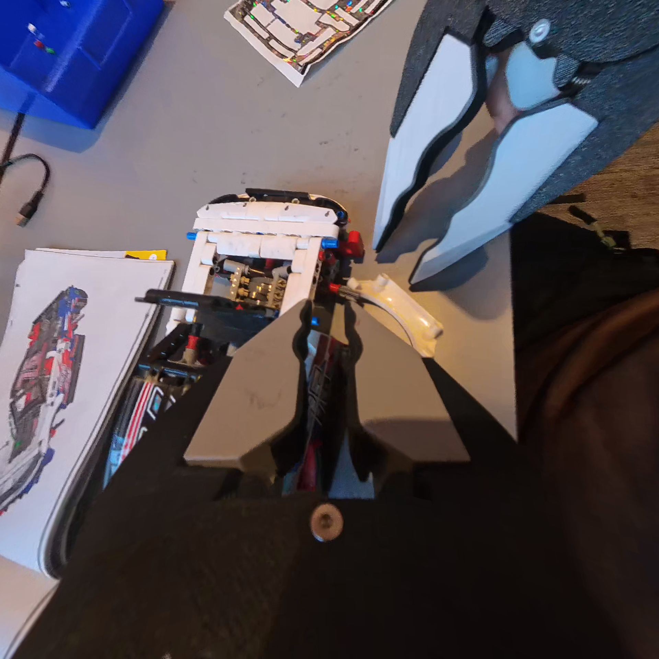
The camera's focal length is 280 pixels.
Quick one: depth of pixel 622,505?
The camera is 11.5 cm from pixel 622,505.
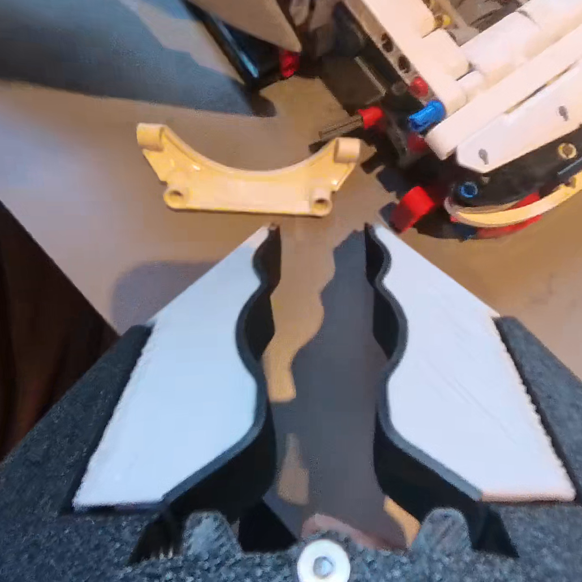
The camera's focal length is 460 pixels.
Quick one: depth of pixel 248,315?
The camera is 9.9 cm from pixel 248,315.
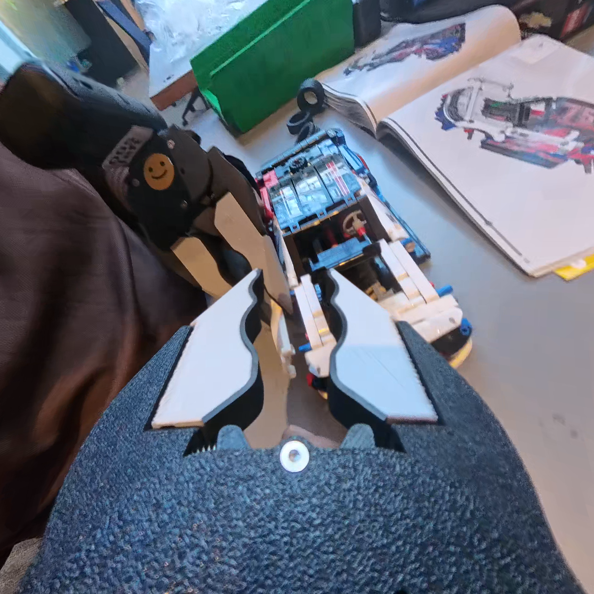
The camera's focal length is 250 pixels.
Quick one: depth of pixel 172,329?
The camera is 26.6 cm from pixel 172,329.
